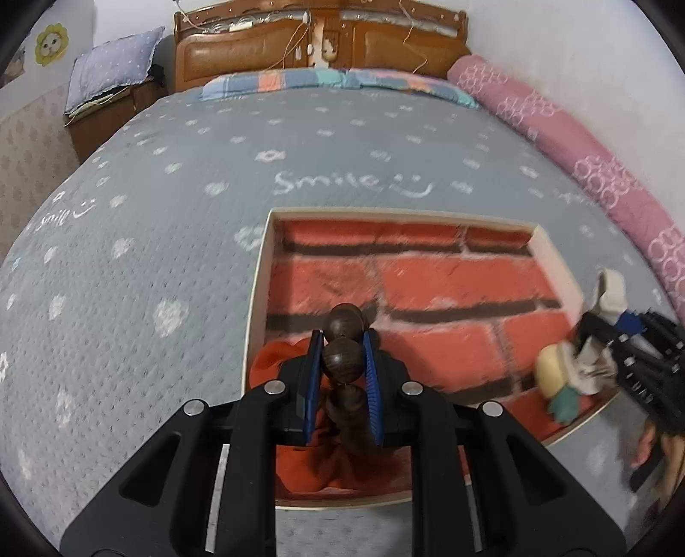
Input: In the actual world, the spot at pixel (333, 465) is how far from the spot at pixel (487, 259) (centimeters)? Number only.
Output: 25.9
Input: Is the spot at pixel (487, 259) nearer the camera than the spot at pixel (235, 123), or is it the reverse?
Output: spot at pixel (487, 259)
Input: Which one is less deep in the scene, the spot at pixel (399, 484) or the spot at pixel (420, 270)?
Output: spot at pixel (399, 484)
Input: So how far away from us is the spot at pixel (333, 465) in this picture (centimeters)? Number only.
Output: 11.2
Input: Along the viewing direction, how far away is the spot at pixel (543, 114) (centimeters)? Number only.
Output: 68.7
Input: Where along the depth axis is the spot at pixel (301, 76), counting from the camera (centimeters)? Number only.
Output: 87.6
